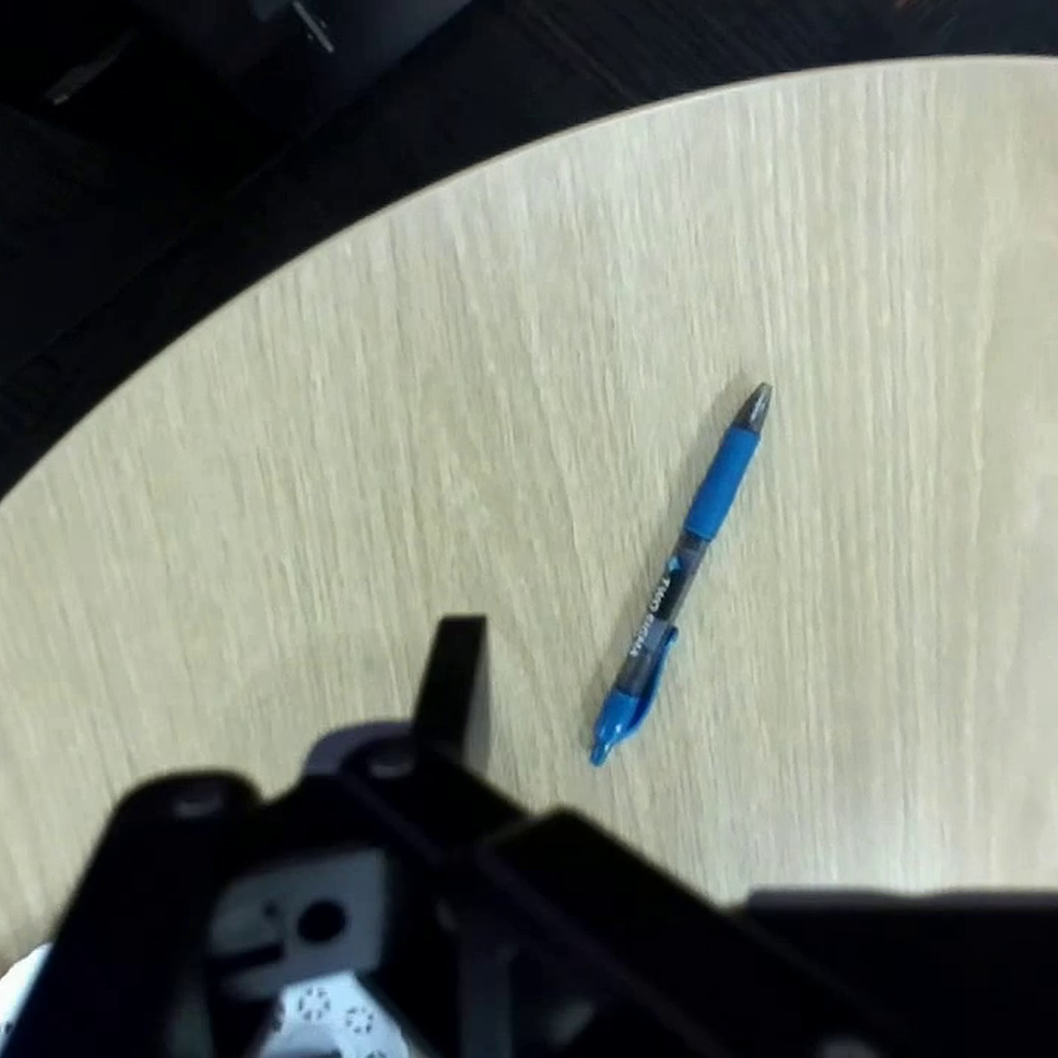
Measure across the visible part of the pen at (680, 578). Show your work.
Real size ≈ 13.8 cm
Opposite edges: (601, 765), (764, 384)
Apparent size = √((764 − 601)² + (765 − 384)²) = 414 px
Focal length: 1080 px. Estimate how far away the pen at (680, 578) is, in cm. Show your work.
Distance = focal length × real size ÷ apparent size = 1080 × 13.8 ÷ 414 = 36.0 cm
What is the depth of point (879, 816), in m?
0.39
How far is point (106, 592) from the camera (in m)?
0.34
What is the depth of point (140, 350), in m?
1.02
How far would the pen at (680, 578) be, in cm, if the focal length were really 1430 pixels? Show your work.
Distance = focal length × real size ÷ apparent size = 1430 × 13.8 ÷ 414 = 47.7 cm
